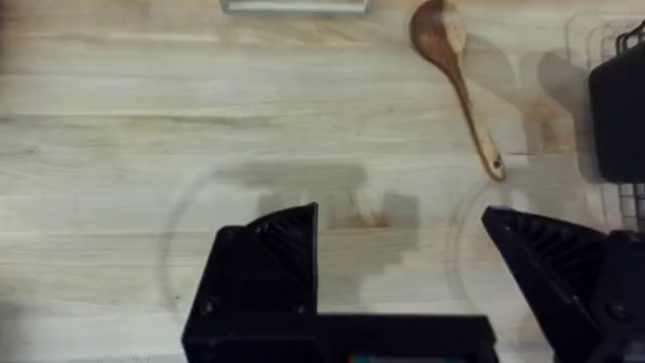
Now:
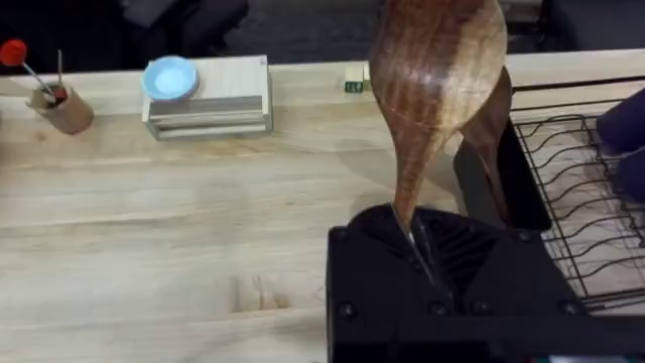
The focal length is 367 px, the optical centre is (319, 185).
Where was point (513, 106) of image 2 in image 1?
out of view
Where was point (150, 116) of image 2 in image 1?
out of view
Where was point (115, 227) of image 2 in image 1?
[186, 124]
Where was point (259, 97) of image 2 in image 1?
out of view
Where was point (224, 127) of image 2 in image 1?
[311, 2]
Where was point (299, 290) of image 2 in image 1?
[401, 210]
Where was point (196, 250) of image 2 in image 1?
[284, 159]
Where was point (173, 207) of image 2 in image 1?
[253, 104]
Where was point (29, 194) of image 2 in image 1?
[70, 73]
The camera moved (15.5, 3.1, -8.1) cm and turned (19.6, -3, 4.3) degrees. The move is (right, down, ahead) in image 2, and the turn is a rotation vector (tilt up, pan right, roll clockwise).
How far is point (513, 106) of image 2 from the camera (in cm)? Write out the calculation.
In image 1: out of view, so can't triangulate
Estimated depth ≈ 62.4 cm
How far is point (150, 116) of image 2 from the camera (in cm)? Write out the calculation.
In image 1: out of view, so can't triangulate
Estimated depth ≈ 54.3 cm
